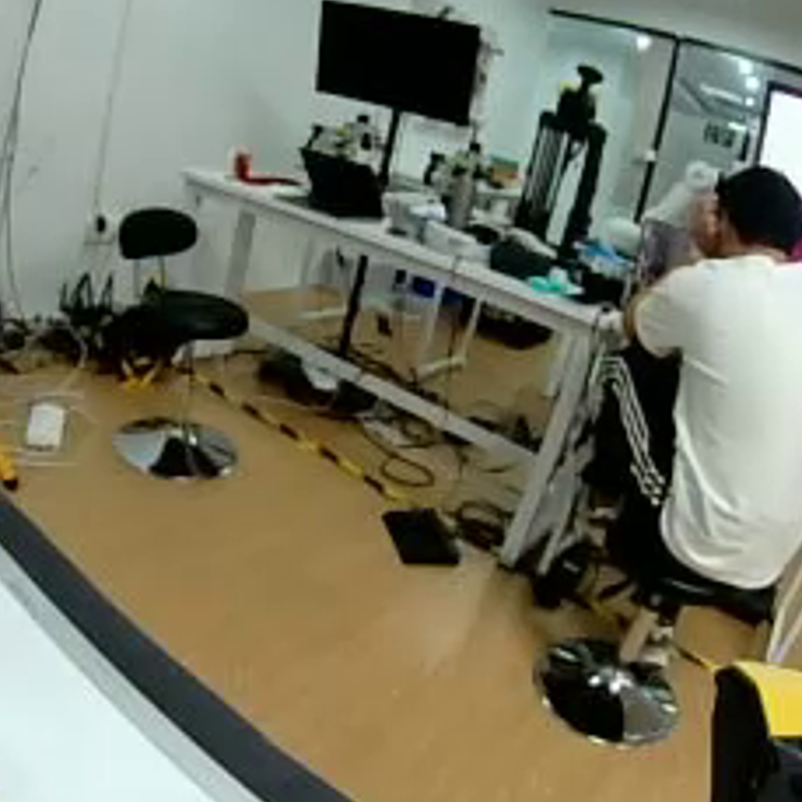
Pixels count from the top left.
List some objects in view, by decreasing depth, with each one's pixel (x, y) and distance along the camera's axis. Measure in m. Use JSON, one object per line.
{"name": "black computer monitor", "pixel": [383, 57], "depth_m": 2.438}
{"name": "black stool", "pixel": [180, 446], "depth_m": 2.180}
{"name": "black stool", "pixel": [607, 691], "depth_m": 1.428}

